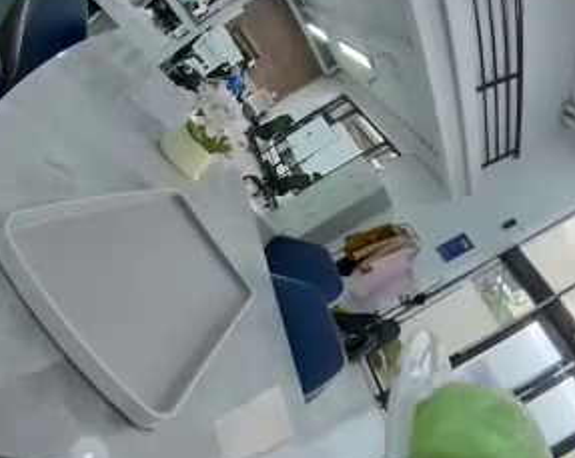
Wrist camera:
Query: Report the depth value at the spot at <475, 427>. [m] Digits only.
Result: 0.079
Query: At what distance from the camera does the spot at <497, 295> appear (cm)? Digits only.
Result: 344.0
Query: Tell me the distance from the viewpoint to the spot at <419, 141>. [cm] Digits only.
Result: 496.2
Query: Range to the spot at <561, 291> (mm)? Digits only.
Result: 2896
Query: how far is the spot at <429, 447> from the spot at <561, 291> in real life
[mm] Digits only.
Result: 4567
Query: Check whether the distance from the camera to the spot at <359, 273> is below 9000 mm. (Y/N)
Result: Y
